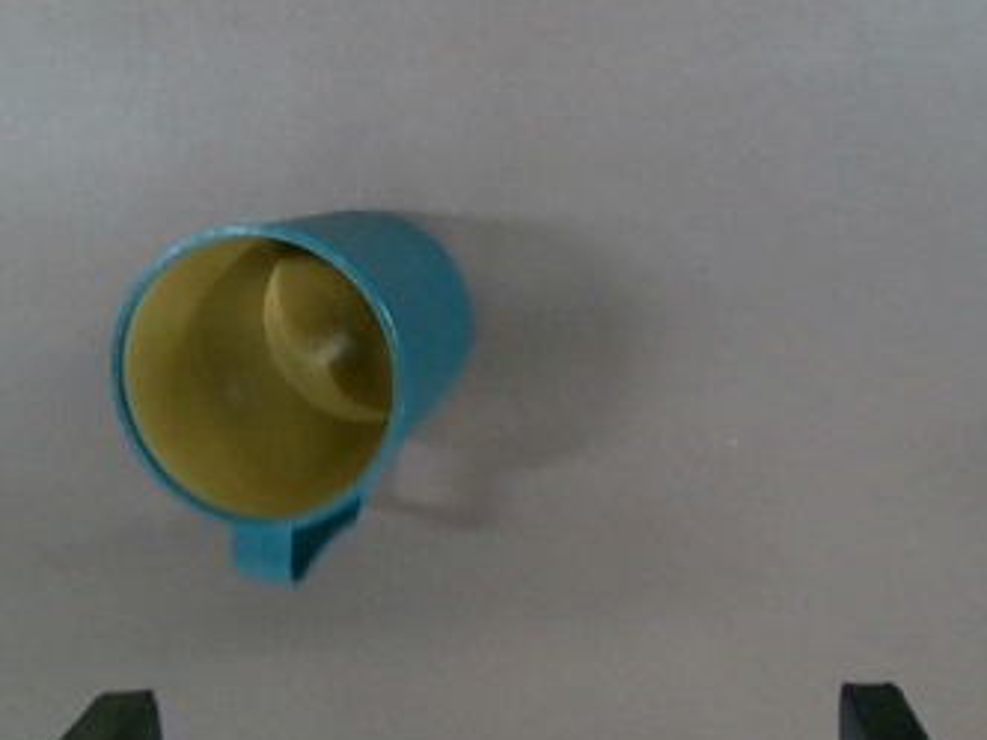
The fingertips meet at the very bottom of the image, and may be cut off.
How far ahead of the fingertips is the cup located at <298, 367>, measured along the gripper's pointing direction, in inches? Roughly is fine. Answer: about 9in
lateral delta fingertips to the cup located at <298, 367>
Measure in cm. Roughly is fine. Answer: left: 8cm
